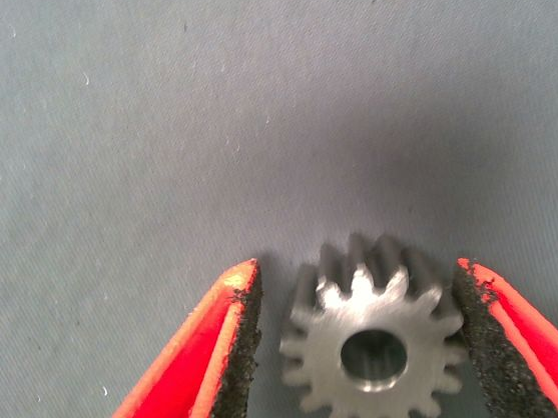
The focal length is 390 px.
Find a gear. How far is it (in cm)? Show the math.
Pixel: (371, 348)
Endpoints: (287, 326), (460, 326)
Size in pixels = 460 - 287 = 173 px
Physical size ≈ 3.7 cm
Depth = focal length * physical size / size in pixels = 390 * 3.7 / 173 = 8.3 cm
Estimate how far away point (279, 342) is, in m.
0.110
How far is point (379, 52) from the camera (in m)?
0.096
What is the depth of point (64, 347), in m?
0.111
